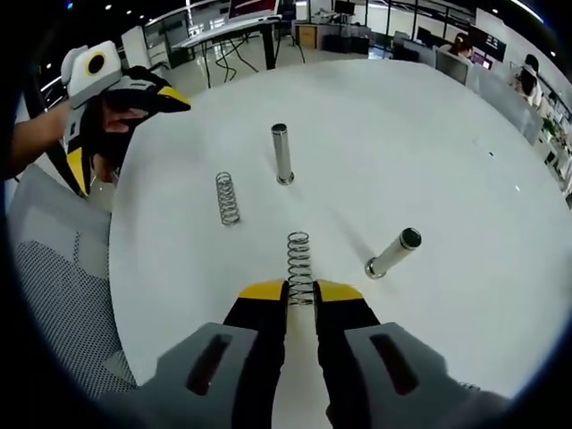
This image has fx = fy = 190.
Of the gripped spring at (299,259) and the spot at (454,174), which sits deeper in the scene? the spot at (454,174)
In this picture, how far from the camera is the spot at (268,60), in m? 0.64 m
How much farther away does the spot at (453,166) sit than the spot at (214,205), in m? 0.03 m
